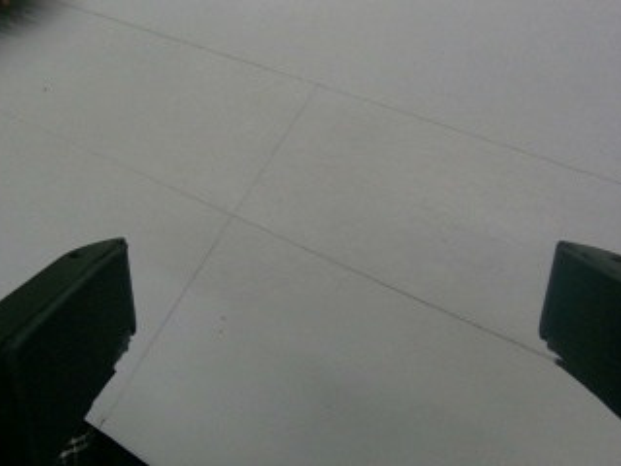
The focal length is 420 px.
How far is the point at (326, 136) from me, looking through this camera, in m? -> 0.226 m
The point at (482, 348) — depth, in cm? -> 17.6 cm
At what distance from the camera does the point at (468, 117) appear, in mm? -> 225 mm
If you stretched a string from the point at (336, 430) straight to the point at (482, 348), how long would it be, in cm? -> 6.8 cm
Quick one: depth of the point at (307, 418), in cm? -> 16.9 cm
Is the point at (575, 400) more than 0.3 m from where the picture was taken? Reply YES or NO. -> NO
